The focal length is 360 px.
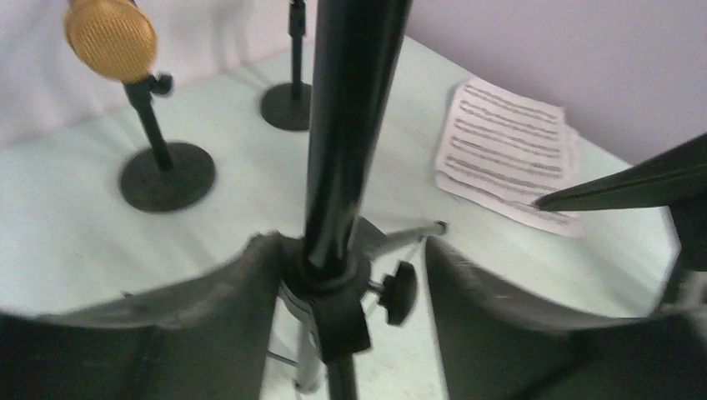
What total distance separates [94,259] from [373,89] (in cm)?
41.4

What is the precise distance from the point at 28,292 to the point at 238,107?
1.133 ft

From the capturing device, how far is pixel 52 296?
0.34 metres

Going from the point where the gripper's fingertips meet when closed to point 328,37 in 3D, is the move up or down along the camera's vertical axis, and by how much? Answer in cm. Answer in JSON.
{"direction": "up", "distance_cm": 5.0}

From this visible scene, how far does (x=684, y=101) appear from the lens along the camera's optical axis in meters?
0.55

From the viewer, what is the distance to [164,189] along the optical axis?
0.42 meters

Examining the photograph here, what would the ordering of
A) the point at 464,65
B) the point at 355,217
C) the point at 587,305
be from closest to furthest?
1. the point at 355,217
2. the point at 587,305
3. the point at 464,65

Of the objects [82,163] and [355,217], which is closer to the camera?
[355,217]

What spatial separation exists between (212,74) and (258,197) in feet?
0.92

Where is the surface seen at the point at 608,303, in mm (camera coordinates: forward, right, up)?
(432, 308, -124)

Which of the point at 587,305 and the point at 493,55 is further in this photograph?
the point at 493,55

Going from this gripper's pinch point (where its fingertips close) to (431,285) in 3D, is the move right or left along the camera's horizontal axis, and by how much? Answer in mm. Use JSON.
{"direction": "right", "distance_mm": 30}

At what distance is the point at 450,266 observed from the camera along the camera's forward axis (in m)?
0.11

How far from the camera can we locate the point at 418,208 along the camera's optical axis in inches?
18.98

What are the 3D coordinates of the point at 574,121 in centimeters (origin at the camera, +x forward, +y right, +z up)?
(67.9, 41.8, 15.4)

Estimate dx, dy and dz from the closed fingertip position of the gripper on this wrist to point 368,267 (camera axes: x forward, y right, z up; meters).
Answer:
(0.008, 0.007, -0.011)

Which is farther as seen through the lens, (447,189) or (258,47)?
(258,47)

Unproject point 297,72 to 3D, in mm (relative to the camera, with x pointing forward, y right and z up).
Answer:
(519, -85, 189)

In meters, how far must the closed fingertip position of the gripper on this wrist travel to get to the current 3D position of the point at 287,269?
0.03

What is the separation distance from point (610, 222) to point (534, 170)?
12.8cm

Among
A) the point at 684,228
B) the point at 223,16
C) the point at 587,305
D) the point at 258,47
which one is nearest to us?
the point at 684,228

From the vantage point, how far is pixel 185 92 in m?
0.56

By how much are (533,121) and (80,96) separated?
71.4 centimetres

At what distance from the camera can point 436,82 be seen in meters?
0.69

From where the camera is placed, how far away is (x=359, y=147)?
0.09m

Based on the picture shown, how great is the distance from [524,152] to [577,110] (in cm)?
18.1

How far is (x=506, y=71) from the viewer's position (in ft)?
2.36
